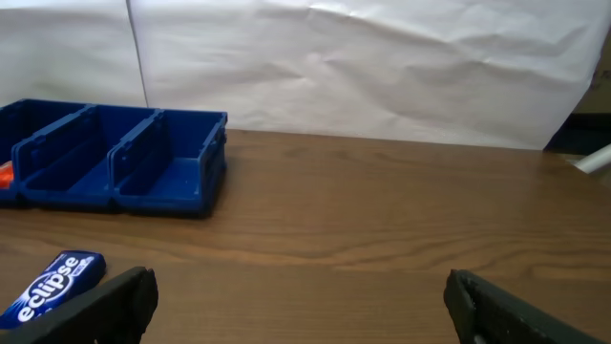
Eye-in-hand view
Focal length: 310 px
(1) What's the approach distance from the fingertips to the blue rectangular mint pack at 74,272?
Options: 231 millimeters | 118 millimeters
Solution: 118 millimeters
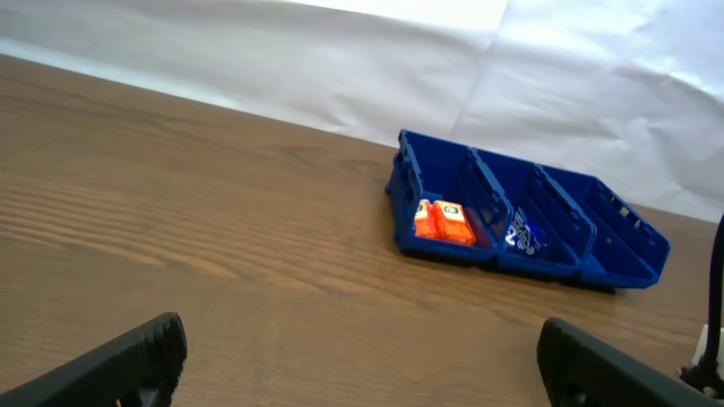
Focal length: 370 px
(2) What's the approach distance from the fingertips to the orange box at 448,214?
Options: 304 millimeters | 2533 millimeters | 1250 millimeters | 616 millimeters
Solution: 304 millimeters
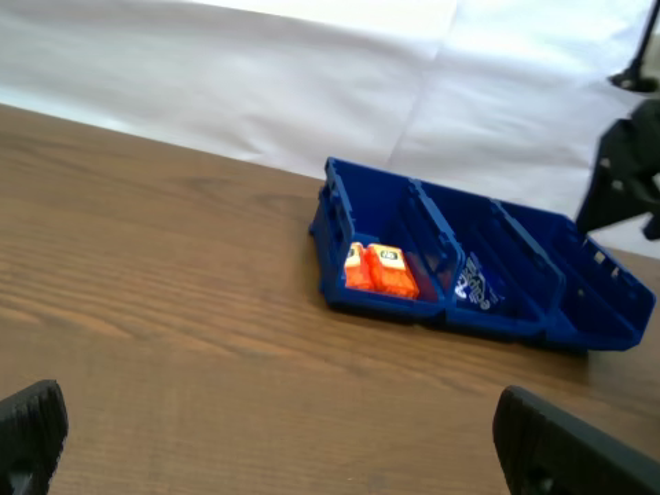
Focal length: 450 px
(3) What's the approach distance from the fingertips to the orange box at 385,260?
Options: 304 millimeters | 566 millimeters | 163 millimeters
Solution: 304 millimeters
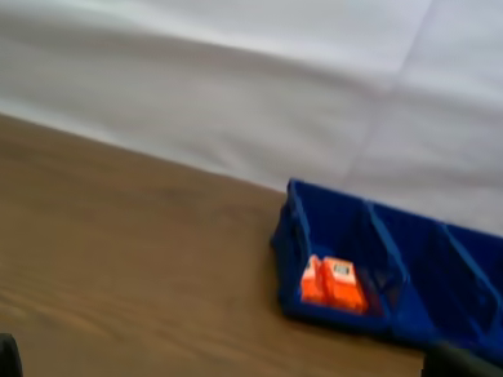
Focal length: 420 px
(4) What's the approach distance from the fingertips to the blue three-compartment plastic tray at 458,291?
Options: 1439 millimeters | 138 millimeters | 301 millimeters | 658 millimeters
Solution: 301 millimeters
